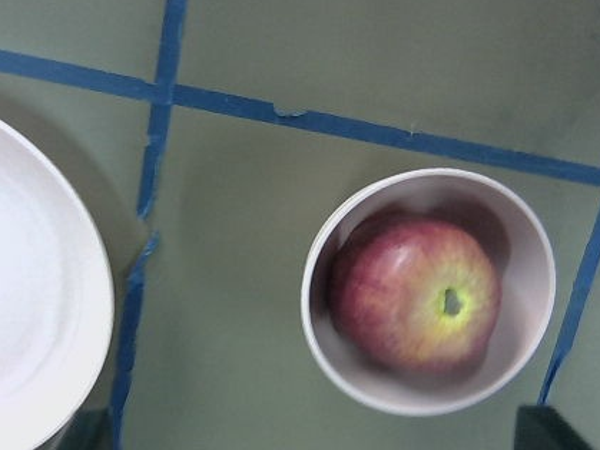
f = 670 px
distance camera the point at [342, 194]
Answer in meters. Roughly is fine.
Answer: 0.35 meters
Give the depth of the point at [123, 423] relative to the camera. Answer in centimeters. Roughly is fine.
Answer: 36 centimeters
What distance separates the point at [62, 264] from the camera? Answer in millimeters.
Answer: 325 millimeters
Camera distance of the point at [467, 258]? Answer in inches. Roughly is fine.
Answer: 12 inches
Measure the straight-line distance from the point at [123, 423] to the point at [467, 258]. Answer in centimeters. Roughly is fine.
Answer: 20 centimeters
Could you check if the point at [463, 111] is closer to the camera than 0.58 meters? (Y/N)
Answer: Y
